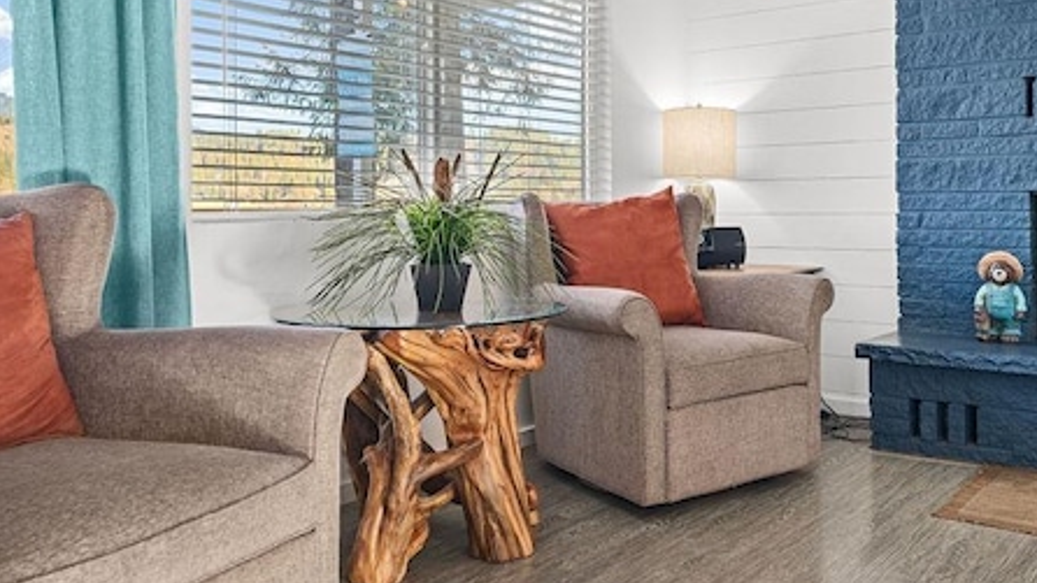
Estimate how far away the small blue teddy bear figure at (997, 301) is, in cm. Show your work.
Endpoints: (1001, 250), (1000, 341)
Actual size: about 32.9 cm
Apparent size = sqrt((1001 - 1000)^2 + (341 - 250)^2) = 91 px
Focal length: about 970 px
Depth = focal length * actual size / apparent size = 970 * 32.9 / 91 = 350.7 cm
